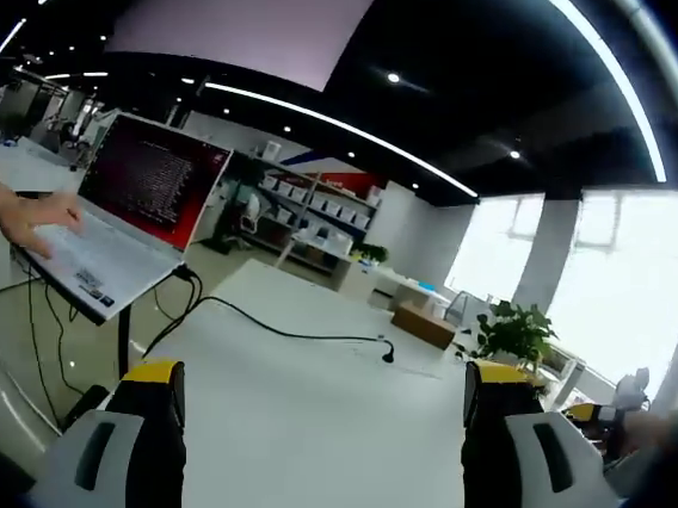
<question>Give me the range from the camera to the open laptop @ (129, 217).
[A] 0.39 m
[B] 0.84 m</question>
<answer>[A]</answer>
<question>Of the spot at (438, 158) and the potted plant @ (513, 332), which sits deeper in the scene?
[A] the potted plant @ (513, 332)
[B] the spot at (438, 158)</question>
<answer>[B]</answer>
<question>Which is more close to camera, the cardboard box @ (421, 324) or the spot at (214, 233)?
[A] the spot at (214, 233)
[B] the cardboard box @ (421, 324)</question>
<answer>[B]</answer>
<question>Between the white worktop @ (296, 402) and the open laptop @ (129, 217), how far is it?
[A] 0.49 m
[B] 0.78 m</question>
<answer>[A]</answer>
<question>how far away is the spot at (174, 285) from the camera in this shot
[A] 4.53 m
[B] 0.96 m
[C] 2.08 m
[D] 0.44 m</question>
<answer>[C]</answer>
<question>How far is the spot at (259, 423) from where the picture was taken?
[A] 0.41 m
[B] 0.29 m</question>
<answer>[B]</answer>
